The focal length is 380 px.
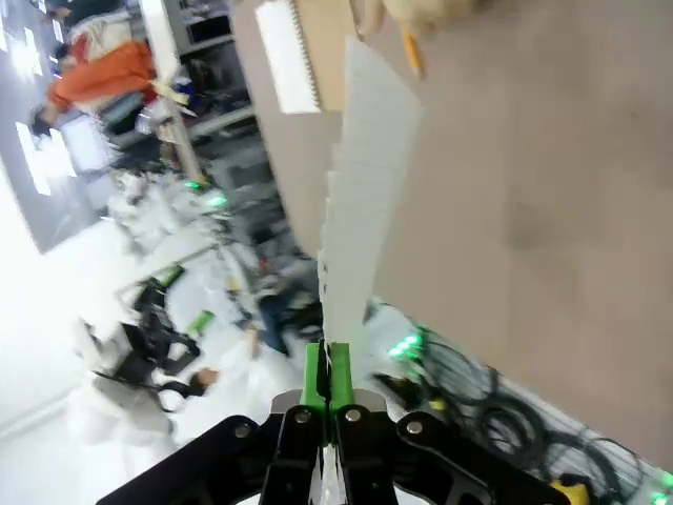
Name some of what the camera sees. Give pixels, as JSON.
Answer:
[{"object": "sheet", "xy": [364, 199]}]

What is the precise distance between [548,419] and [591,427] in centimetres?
30.7

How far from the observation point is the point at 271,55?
1.966ft

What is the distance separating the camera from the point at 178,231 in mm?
2459

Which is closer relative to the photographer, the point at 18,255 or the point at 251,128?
the point at 251,128

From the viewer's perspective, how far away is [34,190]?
338.3cm

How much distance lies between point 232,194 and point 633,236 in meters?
2.22

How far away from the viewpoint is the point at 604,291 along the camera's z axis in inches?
11.04

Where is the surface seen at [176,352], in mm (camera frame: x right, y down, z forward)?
(-217, 124, 472)

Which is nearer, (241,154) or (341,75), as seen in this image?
(341,75)

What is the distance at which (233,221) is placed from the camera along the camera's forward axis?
7.641 feet

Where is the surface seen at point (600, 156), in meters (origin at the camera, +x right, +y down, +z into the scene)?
(0.199, -0.079, 0.234)

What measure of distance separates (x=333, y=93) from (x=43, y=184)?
187.83 inches

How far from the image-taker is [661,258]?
21.7cm

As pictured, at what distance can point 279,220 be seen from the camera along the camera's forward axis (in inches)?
98.53

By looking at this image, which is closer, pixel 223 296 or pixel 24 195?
pixel 223 296

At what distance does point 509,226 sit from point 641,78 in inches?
7.90

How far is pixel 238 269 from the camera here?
2.50m
